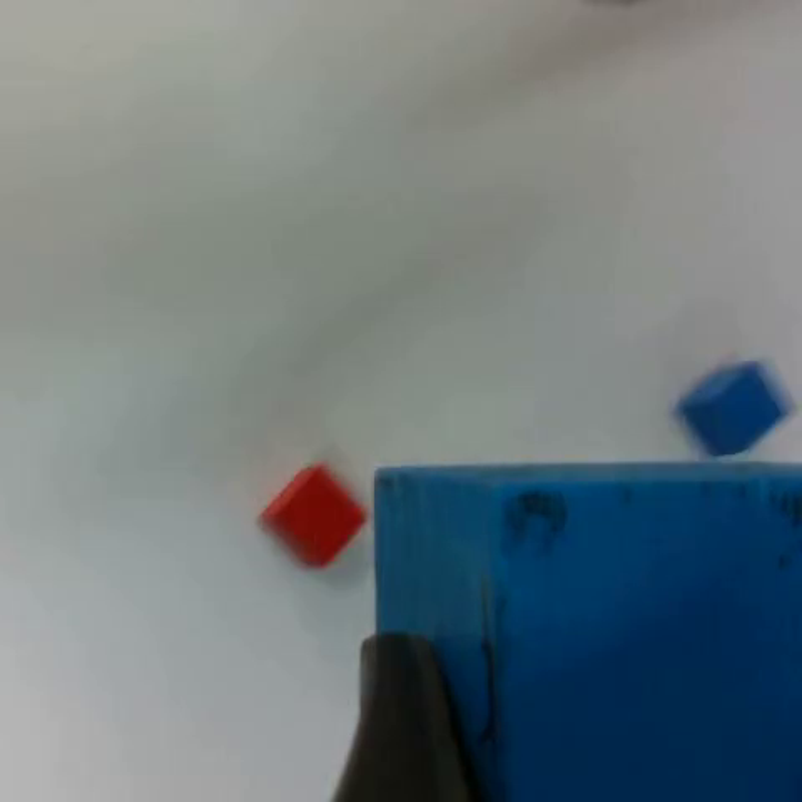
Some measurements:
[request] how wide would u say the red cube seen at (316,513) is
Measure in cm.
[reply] ~3.4 cm.
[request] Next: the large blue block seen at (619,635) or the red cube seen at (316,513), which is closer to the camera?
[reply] The large blue block.
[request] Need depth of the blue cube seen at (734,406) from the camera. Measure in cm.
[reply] ~43.8 cm.
